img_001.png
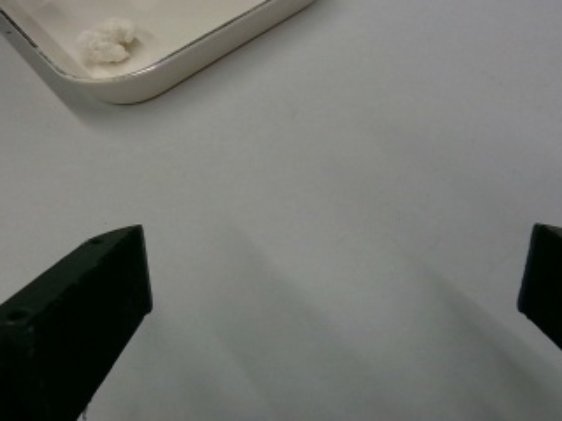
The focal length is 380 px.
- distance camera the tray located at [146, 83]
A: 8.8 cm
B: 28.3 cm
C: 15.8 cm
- C
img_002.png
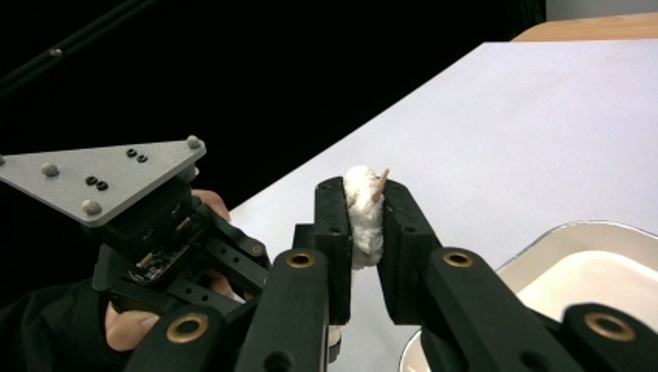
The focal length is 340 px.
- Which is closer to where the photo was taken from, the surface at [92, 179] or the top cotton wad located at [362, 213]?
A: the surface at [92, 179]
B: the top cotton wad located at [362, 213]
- B
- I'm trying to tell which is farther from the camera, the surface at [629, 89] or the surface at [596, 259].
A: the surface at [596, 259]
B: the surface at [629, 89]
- B
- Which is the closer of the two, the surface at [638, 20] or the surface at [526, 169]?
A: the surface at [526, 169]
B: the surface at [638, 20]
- A
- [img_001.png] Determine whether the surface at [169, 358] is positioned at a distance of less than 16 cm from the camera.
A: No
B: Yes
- B
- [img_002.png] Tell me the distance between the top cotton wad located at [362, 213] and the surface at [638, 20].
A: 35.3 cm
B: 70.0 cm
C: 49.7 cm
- C
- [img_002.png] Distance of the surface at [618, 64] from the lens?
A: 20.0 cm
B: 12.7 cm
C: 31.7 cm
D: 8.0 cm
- C
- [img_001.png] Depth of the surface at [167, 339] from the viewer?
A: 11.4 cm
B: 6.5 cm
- A
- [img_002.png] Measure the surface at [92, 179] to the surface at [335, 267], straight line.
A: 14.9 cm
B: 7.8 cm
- A
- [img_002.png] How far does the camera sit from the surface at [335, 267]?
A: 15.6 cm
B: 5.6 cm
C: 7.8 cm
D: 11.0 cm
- C
